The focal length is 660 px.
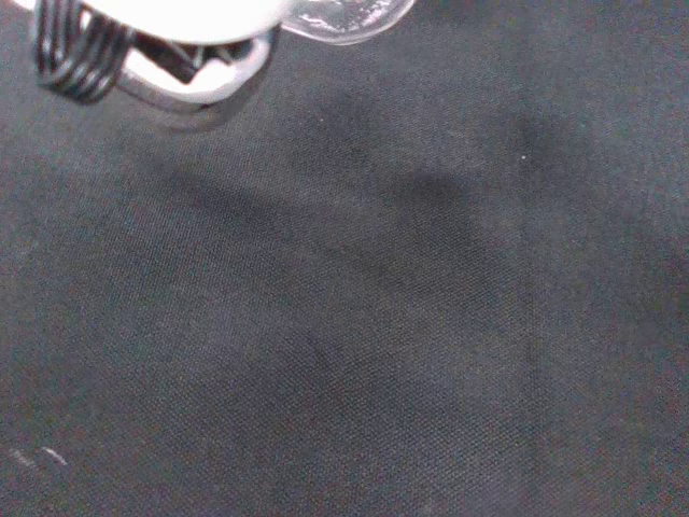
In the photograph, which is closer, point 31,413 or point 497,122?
point 31,413

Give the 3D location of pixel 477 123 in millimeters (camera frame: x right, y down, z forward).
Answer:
(37, -38, 186)

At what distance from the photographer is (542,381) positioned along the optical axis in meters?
0.150

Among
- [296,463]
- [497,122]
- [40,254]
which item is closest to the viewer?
[296,463]

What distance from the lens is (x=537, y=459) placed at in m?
0.142

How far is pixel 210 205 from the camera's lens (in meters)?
0.168

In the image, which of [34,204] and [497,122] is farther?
[497,122]

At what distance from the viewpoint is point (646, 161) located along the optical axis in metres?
0.183

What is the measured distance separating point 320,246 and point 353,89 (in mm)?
53

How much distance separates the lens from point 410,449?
0.142 m

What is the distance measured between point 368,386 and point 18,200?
99 mm

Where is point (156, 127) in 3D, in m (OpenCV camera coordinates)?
(-0.052, -0.036, 0.180)

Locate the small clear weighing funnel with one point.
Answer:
[345, 14]

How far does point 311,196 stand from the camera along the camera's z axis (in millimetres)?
171

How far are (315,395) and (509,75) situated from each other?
112mm

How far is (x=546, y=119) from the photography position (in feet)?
0.617

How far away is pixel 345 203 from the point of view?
17.1 cm

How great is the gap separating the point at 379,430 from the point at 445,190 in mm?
66
